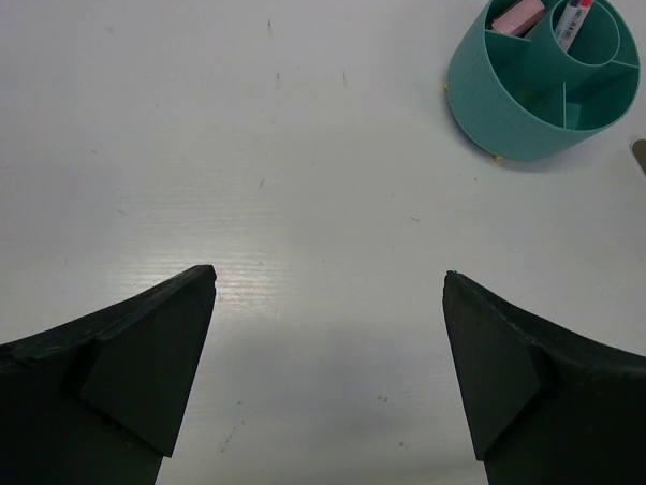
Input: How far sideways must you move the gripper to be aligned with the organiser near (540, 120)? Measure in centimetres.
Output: 15.7 cm right
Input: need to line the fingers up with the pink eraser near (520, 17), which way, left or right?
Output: right
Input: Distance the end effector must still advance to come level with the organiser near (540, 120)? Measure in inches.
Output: 7.6 in
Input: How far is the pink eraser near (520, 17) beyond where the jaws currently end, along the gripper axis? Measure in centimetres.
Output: 30.3 cm
